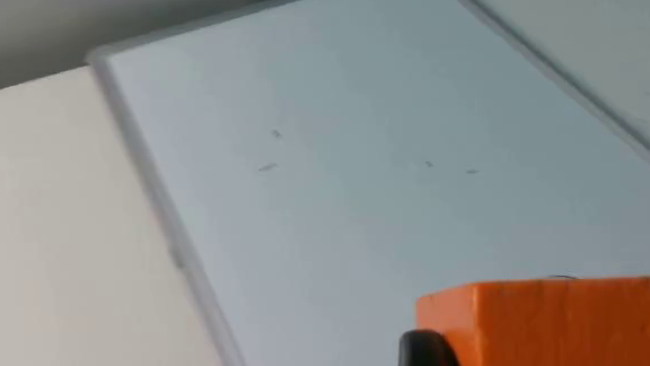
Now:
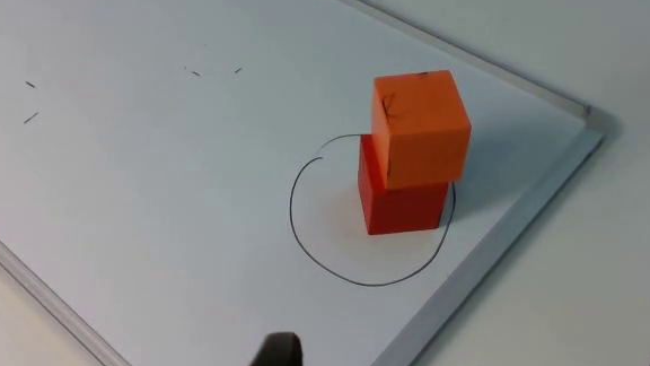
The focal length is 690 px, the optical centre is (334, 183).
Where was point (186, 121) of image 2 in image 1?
[407, 213]
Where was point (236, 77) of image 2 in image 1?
[468, 179]
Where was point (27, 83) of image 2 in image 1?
[274, 131]
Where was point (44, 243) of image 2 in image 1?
[246, 298]
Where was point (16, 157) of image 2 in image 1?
[245, 203]
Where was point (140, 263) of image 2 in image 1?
[325, 352]
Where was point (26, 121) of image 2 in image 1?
[263, 169]
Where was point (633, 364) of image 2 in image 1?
out of view
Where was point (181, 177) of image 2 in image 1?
[386, 272]
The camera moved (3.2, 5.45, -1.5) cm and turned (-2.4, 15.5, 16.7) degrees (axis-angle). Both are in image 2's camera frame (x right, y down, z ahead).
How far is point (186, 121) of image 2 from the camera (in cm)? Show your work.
Same point in image 1: (407, 213)
Lens distortion: small
With the camera's turn undone = (407, 213) rotated by (2.4, -15.5, -16.7) degrees = (223, 189)
Shift in y = 189 - 121 = 68 px
Pixels from centre = 189 - 183 = 6 px
Depth = (focal length × move down - pixels from centre × move ahead) / shift = (690 × 5.45 - 6 × (-1.5)) / 68 = (3760.5 - (-9)) / 68 = 3769.5 / 68 = 55.4 cm
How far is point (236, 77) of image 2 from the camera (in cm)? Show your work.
Same point in image 1: (468, 179)
Lens distortion: small
With the camera's turn undone = (468, 179) rotated by (2.4, -15.5, -16.7) degrees = (271, 140)
Shift in y = 140 - 77 = 63 px
Pixels from centre = 140 - 183 = -43 px
Depth = (focal length × move down - pixels from centre × move ahead) / shift = (690 × 5.45 - (-43) × (-1.5)) / 63 = (3760.5 - 64.5) / 63 = 3696 / 63 = 58.7 cm
